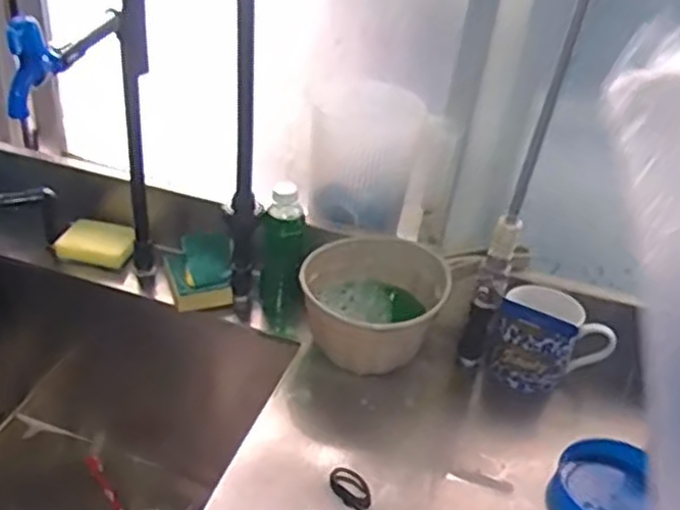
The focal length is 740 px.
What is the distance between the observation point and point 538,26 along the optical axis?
90.8cm

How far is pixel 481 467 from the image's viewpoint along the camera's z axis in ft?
3.12

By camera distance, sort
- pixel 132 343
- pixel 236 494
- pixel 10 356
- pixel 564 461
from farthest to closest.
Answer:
pixel 132 343
pixel 10 356
pixel 564 461
pixel 236 494

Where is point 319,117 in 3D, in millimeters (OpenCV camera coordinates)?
(-28, -175, 976)

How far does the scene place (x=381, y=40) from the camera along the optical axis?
95.9 centimetres

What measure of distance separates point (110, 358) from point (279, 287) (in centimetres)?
42.7

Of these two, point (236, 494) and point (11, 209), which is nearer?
point (236, 494)

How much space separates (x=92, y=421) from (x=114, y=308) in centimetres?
30.5

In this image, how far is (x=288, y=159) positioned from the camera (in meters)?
1.09

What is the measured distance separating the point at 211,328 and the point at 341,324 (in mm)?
435

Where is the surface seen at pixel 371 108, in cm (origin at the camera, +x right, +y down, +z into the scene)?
(3.8, -18.4, 97.3)

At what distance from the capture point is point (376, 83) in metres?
0.97

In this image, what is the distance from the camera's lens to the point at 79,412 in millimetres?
1301

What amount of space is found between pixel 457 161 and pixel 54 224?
1.848ft

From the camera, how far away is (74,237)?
1.00 m

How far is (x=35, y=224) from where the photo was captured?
1.01 meters

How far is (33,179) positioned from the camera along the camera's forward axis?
1028 millimetres

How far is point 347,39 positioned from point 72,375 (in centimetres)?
72.2

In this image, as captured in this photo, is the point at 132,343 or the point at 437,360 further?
the point at 132,343

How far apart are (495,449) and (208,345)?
1.751 feet

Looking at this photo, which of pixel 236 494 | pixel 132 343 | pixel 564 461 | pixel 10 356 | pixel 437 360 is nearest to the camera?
pixel 236 494

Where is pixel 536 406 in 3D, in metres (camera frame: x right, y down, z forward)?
(0.246, 0.192, 0.944)

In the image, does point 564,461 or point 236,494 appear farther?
point 564,461
